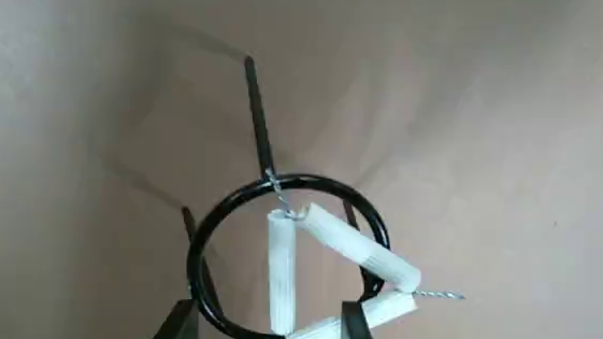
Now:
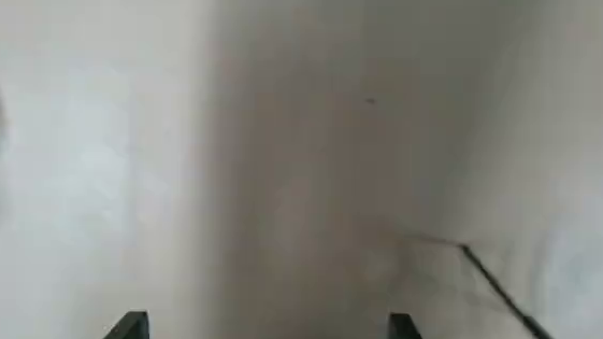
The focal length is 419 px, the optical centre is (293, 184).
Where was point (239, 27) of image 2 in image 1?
out of view
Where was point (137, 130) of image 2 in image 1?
out of view
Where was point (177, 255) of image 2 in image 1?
out of view
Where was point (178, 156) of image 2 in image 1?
out of view
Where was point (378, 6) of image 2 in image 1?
out of view
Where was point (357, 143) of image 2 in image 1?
out of view
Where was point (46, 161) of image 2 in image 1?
out of view
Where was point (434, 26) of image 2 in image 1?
out of view
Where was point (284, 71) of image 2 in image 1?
out of view
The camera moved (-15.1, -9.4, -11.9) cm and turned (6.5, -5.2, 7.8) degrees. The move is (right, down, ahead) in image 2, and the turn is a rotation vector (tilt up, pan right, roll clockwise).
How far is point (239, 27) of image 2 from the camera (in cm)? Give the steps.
Same point in image 1: out of view, so can't triangulate
Estimated depth ≈ 30.6 cm
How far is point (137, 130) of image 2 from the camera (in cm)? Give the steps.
Same point in image 1: out of view, so can't triangulate
Estimated depth ≈ 32.0 cm
